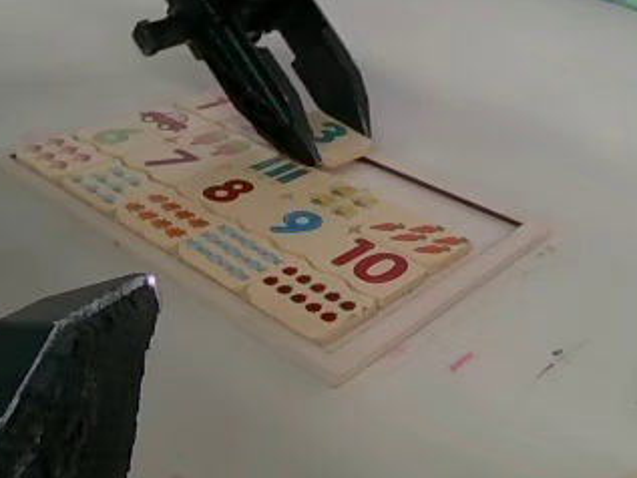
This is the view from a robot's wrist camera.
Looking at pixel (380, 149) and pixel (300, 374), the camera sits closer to pixel (300, 374).
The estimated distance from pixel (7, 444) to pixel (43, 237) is 234 millimetres.
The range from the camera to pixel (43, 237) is 285 millimetres.
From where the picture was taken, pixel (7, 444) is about 64 millimetres away.
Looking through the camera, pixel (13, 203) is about 306 millimetres away.
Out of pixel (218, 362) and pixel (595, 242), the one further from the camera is pixel (595, 242).
